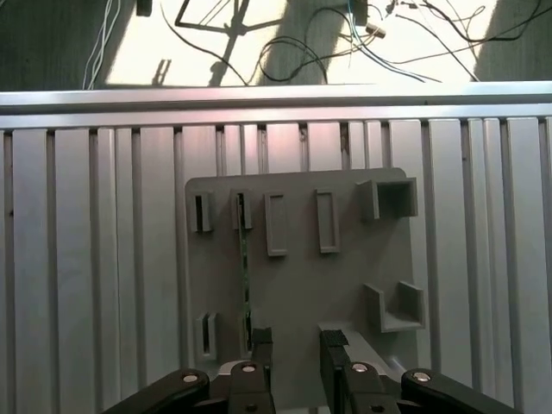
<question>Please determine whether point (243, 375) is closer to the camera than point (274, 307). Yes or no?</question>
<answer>Yes</answer>
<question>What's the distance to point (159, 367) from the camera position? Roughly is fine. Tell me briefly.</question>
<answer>Roughly 0.32 meters from the viewpoint.</answer>
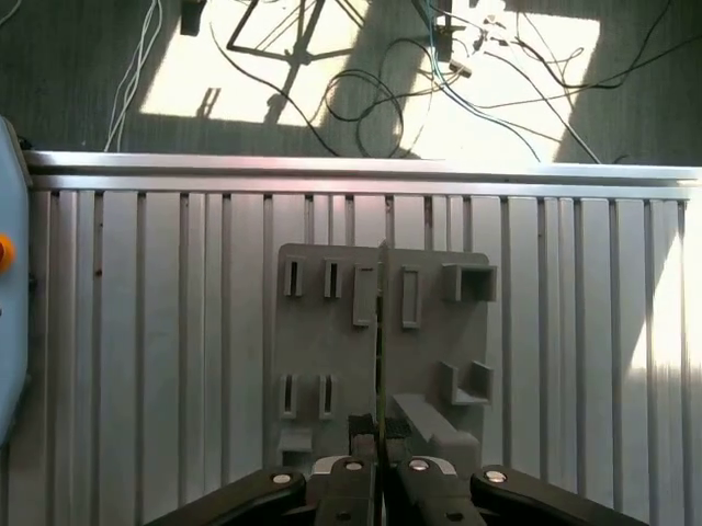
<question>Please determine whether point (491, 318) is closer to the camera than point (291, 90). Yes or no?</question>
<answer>Yes</answer>
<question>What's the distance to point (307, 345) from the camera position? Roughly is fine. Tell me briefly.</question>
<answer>Roughly 0.41 meters from the viewpoint.</answer>
